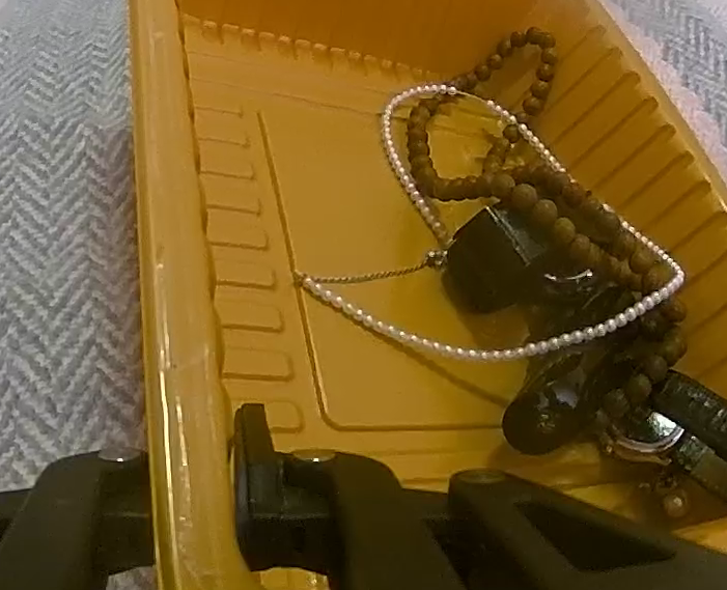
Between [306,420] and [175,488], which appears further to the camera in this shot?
[306,420]

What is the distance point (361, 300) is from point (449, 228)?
2.07 inches

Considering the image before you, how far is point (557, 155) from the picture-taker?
300mm

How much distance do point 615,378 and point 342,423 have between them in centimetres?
8.3

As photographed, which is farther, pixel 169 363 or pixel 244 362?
pixel 244 362

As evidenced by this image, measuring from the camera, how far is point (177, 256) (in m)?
0.13

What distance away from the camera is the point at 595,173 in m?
0.28

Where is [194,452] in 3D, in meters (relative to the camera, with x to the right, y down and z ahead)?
(-0.024, 0.023, 0.107)

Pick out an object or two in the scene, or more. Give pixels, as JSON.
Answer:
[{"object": "glossy white pearl string", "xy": [497, 349]}]

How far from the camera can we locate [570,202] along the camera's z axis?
24.6 centimetres

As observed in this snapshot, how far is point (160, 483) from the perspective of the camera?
0.10m

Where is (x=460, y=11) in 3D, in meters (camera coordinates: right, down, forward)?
(0.044, -0.117, 0.306)

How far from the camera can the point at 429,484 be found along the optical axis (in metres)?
0.19

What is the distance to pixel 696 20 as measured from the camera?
0.37 meters

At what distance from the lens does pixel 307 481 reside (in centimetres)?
10.7

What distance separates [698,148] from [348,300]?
0.14 m

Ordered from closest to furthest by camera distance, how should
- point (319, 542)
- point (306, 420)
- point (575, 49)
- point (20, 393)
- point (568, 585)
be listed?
point (568, 585) → point (319, 542) → point (306, 420) → point (20, 393) → point (575, 49)

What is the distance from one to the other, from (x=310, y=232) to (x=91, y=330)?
7.6 cm
